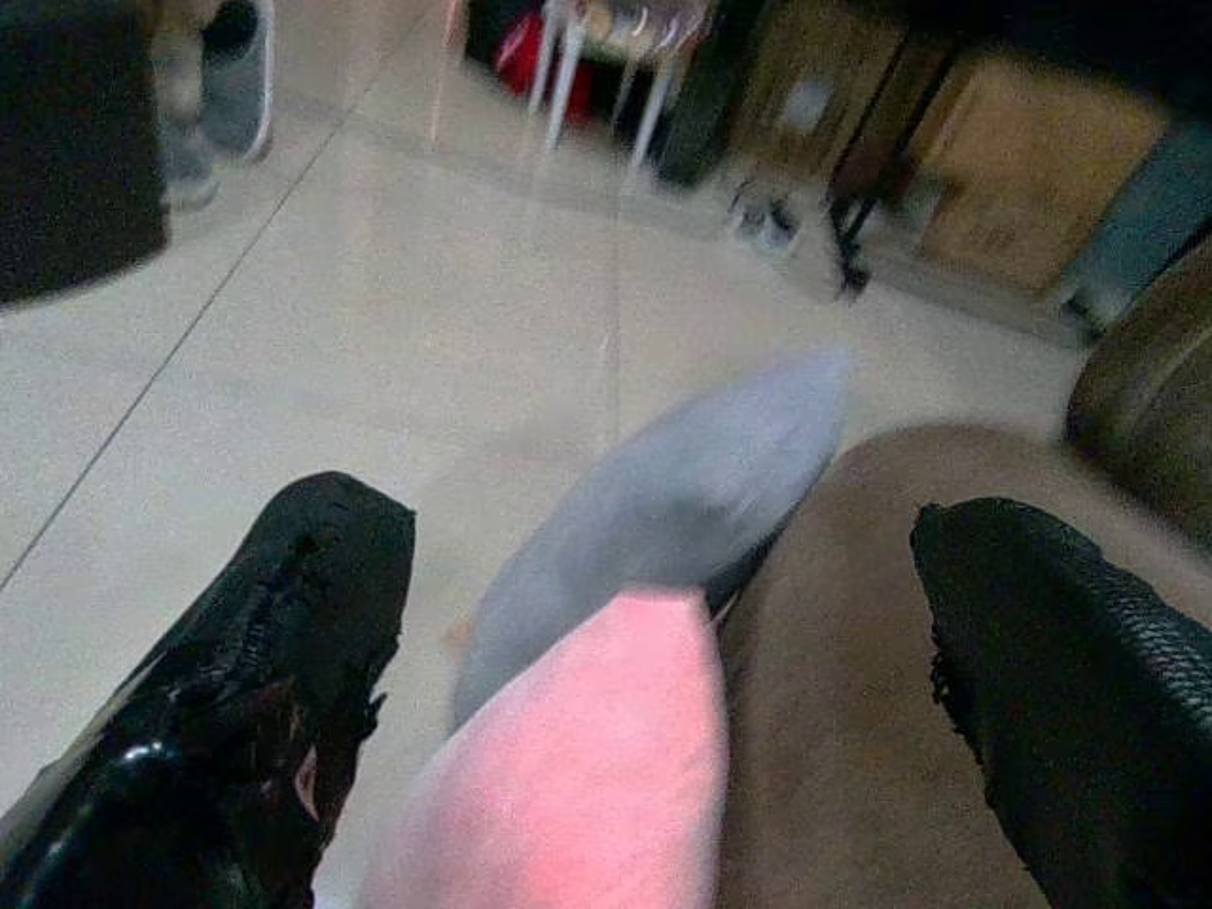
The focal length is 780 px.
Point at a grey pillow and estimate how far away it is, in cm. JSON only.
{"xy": [663, 500], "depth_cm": 47.7}
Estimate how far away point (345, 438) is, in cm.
95.6
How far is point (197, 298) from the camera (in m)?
1.069
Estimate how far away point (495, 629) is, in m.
0.630
